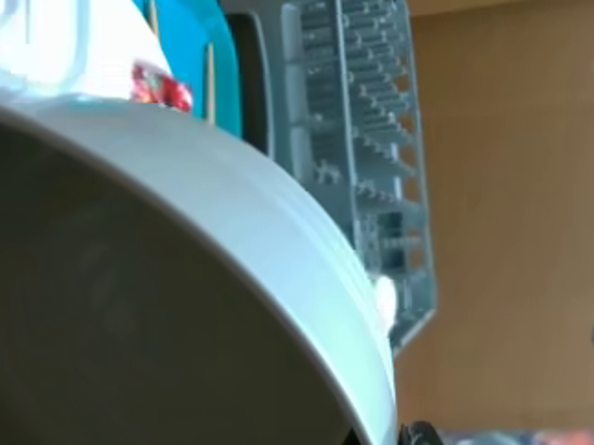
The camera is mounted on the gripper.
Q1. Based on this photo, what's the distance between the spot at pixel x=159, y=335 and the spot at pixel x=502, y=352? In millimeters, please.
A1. 1041 millimeters

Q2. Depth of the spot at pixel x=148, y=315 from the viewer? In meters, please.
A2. 0.133 meters

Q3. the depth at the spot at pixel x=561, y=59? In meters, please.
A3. 1.057 meters

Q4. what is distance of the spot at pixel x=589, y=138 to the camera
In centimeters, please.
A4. 104.0 centimeters

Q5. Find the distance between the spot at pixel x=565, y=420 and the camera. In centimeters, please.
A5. 102.9 centimeters

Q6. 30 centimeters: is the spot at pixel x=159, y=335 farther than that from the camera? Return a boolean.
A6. False

